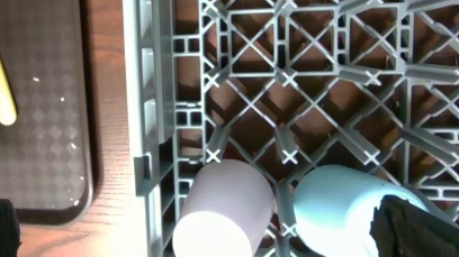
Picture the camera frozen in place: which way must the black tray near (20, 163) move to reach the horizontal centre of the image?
Right.

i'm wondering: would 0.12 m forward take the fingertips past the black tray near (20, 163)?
No.

